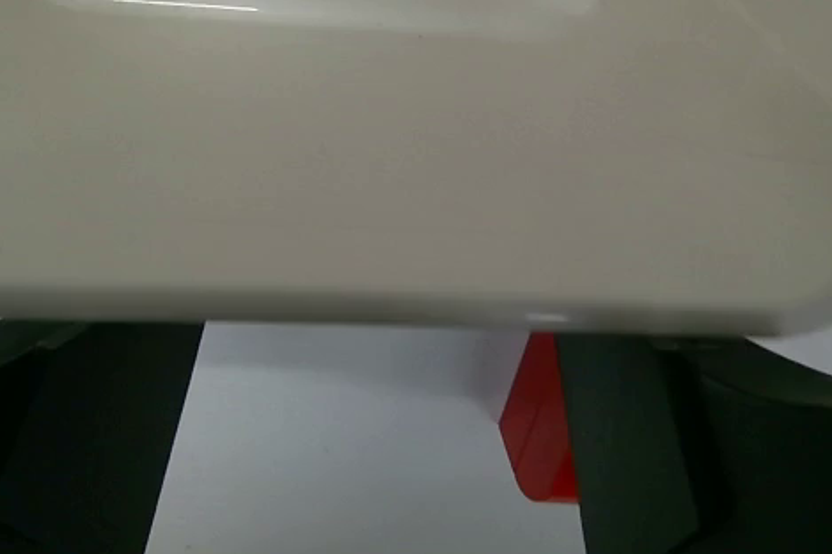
Q: Quick one: fingertip distance to the red brick at pixel <536, 418> (cm)? Round it.
A: 7 cm.
